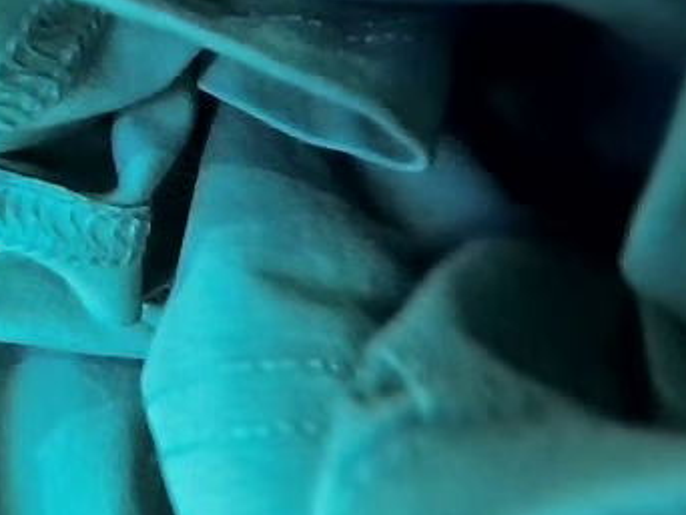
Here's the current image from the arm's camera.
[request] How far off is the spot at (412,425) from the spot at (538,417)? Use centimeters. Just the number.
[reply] 1.4
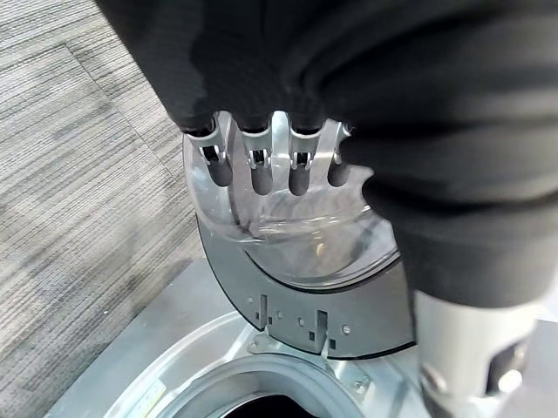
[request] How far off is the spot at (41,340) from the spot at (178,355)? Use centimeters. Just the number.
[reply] 25.7
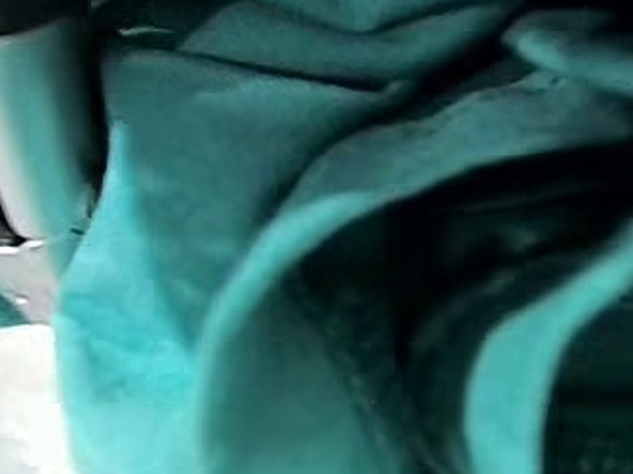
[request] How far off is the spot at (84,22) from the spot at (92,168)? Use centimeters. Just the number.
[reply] 1.7
